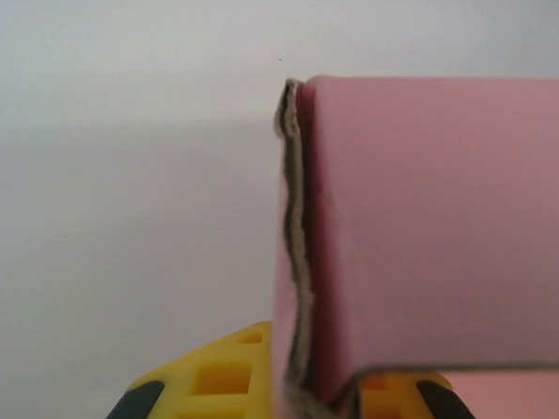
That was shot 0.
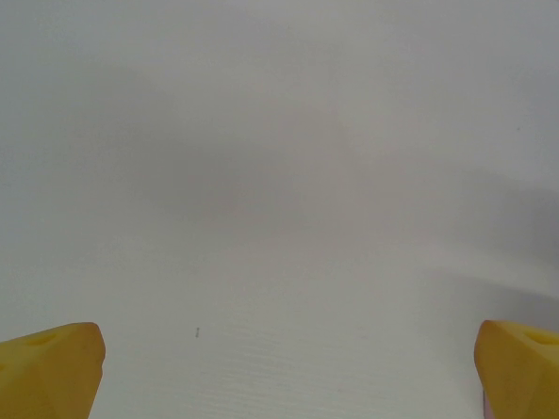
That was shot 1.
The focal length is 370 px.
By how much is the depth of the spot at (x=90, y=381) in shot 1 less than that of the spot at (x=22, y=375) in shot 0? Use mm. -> 63 mm
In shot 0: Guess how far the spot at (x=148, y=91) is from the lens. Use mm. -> 240 mm
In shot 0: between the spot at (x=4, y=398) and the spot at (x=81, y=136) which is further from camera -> the spot at (x=81, y=136)
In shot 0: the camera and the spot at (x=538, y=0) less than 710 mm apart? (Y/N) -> Y
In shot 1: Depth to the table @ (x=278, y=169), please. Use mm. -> 281 mm
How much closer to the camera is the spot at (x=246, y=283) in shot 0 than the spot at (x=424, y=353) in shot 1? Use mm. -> 70 mm
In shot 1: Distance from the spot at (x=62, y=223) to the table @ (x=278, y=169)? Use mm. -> 150 mm
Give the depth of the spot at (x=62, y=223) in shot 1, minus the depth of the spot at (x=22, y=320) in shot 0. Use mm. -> 68 mm
